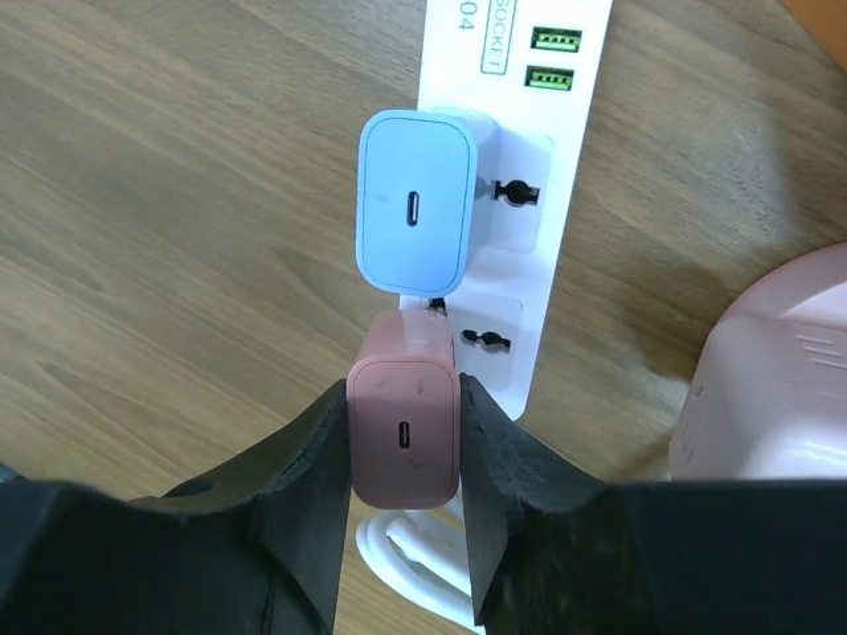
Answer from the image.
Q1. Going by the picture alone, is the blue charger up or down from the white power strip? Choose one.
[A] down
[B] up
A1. A

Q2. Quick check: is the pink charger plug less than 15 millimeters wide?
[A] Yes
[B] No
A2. B

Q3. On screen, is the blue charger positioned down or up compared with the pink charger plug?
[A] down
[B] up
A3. B

